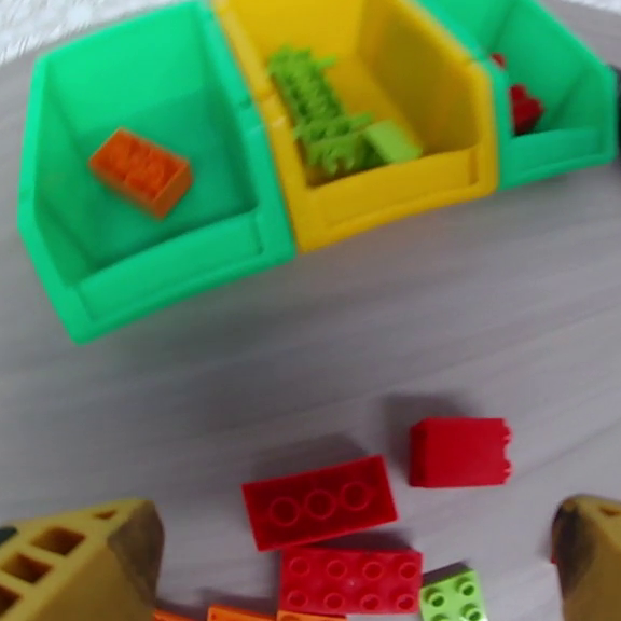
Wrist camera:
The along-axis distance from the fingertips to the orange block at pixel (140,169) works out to nineteen centimetres.
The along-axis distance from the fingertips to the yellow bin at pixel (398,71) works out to twenty-six centimetres.
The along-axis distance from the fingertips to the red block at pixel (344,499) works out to seven centimetres.
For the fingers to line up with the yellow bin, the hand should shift three centimetres to the right.
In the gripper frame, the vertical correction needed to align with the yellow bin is ten centimetres up.
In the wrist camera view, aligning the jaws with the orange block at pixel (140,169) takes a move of twelve centimetres to the left and five centimetres up.
